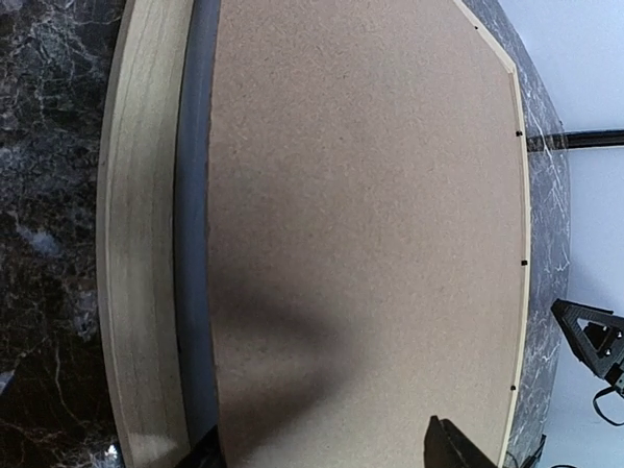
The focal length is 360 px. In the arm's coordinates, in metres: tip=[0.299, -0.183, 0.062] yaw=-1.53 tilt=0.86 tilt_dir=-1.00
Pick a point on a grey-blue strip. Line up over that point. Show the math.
Grey-blue strip: pixel (195, 208)
Spot straight below the gripper: (277, 412)
Gap right in the image: about -0.021 m
Gap up in the image: about 0.067 m
Image right, in the arm's axes = (cos(yaw), sin(yaw)) = (cos(-1.53), sin(-1.53)) = (0.041, -0.999)
Image up, in the arm's axes = (-sin(yaw), cos(yaw)) = (0.999, 0.041)
Move = gap right * image right + gap up * image up = -0.021 * (0.041, -0.999) + 0.067 * (0.999, 0.041) = (0.066, 0.024) m
New position = tip + move = (0.299, -0.183) + (0.066, 0.024) = (0.365, -0.159) m
Length of the move = sqrt(0.066^2 + 0.024^2) = 0.070 m
Already lined up (within 0.02 m)? 0.070 >= 0.02, so no
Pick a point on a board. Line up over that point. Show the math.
Board: pixel (365, 208)
Spot straight below the gripper: (277, 412)
Gap right in the image: about 0.049 m
Gap up in the image: about 0.069 m
Image right, in the arm's axes = (cos(yaw), sin(yaw)) = (cos(-1.53), sin(-1.53)) = (0.041, -0.999)
Image up, in the arm's axes = (-sin(yaw), cos(yaw)) = (0.999, 0.041)
Move = gap right * image right + gap up * image up = 0.049 * (0.041, -0.999) + 0.069 * (0.999, 0.041) = (0.071, -0.046) m
New position = tip + move = (0.299, -0.183) + (0.071, -0.046) = (0.370, -0.229) m
Length of the move = sqrt(0.071^2 + (-0.046)^2) = 0.085 m
Already lined up (within 0.02 m)? 0.085 >= 0.02, so no
